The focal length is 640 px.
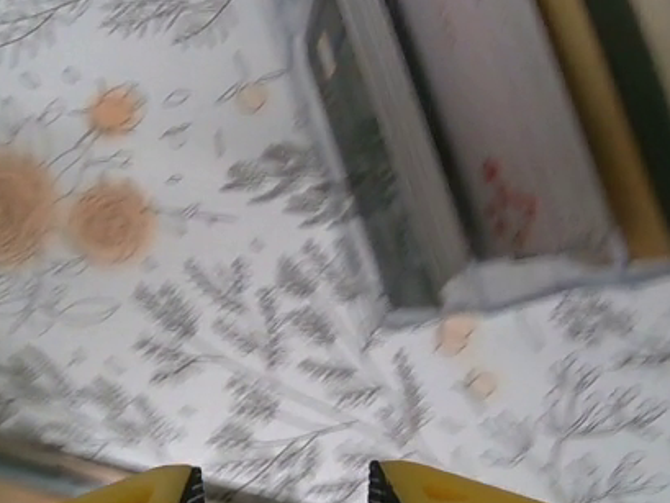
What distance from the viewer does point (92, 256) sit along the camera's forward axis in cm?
21.4

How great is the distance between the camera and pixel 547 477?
203 mm

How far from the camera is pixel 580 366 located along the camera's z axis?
20.3 cm

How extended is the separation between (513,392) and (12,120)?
193 millimetres

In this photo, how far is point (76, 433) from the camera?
214 mm

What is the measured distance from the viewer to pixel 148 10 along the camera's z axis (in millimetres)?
214

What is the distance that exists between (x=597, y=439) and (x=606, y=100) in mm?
121

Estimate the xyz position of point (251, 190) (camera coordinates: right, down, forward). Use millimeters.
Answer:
(-28, -20, 211)

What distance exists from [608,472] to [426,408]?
57 mm

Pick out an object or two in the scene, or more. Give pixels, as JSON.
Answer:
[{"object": "clear rack", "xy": [380, 200]}]

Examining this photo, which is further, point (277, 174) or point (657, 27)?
point (277, 174)

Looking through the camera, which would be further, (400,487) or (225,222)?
(225,222)

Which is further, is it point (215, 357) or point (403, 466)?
point (215, 357)

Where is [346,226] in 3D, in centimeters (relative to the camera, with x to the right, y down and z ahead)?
(0.3, -0.8, 20.8)

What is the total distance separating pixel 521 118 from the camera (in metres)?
0.132

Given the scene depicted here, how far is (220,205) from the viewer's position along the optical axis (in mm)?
211

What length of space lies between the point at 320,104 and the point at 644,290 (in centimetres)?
11.6

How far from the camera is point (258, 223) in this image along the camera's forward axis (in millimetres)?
210
